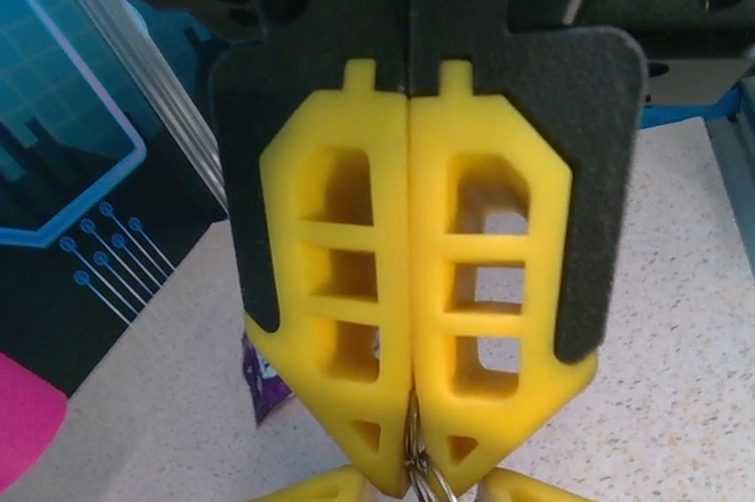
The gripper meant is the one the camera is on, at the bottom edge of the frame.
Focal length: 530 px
The side offset from the fingertips to the purple snack packet works out to 5.4 in to the left.
The forward distance from the fingertips along the gripper's pointing direction to the purple snack packet is 12.0 in.
